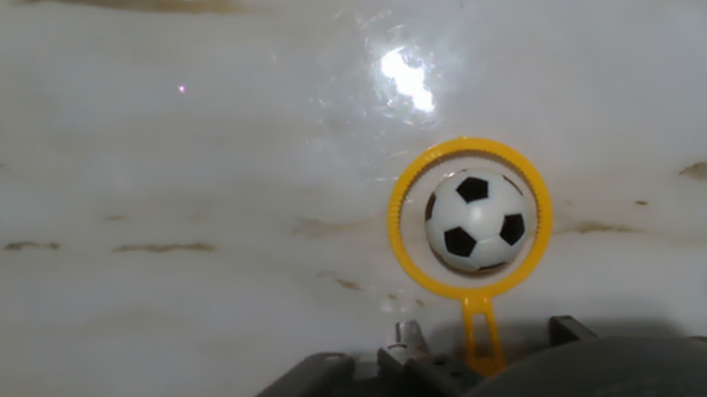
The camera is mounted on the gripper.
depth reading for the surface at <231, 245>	225 millimetres
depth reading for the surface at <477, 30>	215 millimetres
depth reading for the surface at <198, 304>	226 millimetres
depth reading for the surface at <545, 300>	211 millimetres
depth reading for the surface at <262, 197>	224 millimetres
